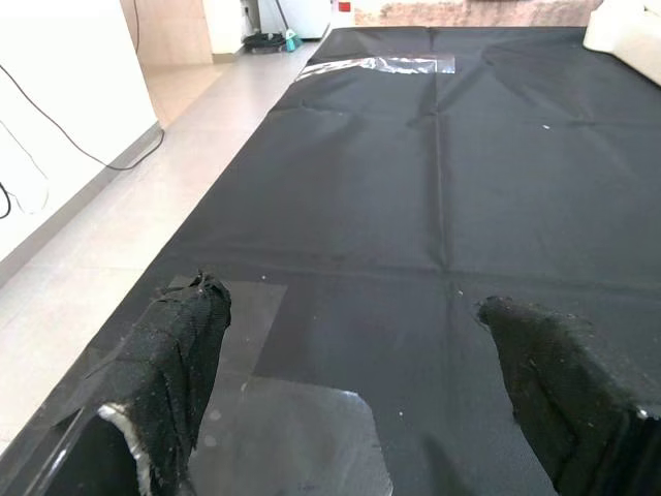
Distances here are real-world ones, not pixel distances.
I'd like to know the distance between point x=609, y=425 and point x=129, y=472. approximately 72 mm
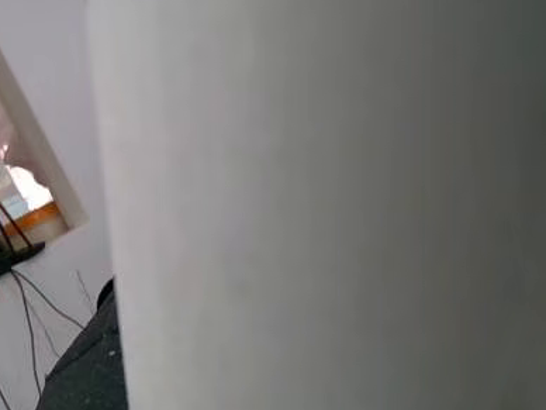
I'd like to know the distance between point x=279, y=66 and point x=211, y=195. approximately 12 mm
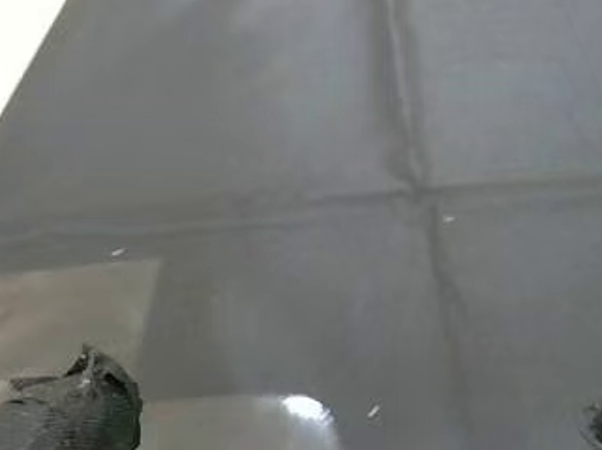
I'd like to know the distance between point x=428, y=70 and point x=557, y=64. approximately 50 mm
